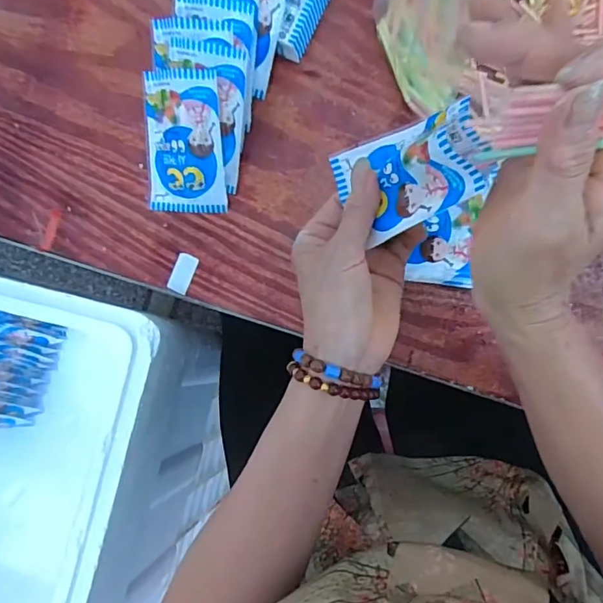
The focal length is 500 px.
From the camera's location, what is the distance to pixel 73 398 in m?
0.63

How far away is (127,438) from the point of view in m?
0.40

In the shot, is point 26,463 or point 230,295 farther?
point 26,463

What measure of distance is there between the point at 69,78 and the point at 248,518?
39.5 cm

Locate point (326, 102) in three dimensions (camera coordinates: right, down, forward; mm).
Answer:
(23, -159, 430)

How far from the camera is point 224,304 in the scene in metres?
0.42

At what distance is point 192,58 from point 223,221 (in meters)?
0.12

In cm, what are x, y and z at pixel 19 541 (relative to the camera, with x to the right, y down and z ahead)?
(-35.8, 31.2, 63.5)

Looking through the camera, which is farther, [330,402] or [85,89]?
[85,89]

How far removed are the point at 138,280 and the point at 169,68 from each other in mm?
166

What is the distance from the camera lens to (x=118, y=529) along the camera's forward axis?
16.30 inches

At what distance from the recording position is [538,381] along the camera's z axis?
270 millimetres

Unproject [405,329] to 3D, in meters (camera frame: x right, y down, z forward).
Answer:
(0.085, 0.025, 0.400)

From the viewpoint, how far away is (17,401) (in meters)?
0.61

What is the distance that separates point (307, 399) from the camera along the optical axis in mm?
314

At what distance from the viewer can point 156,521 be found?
1.659ft

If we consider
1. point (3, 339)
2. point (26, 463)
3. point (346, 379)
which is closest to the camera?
point (346, 379)

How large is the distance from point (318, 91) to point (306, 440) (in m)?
0.29

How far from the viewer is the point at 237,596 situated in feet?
0.96

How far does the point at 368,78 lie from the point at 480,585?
39.3cm

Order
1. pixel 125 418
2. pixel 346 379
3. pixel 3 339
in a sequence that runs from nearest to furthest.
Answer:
1. pixel 346 379
2. pixel 125 418
3. pixel 3 339

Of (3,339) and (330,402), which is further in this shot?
(3,339)

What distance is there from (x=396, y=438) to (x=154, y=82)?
0.42m
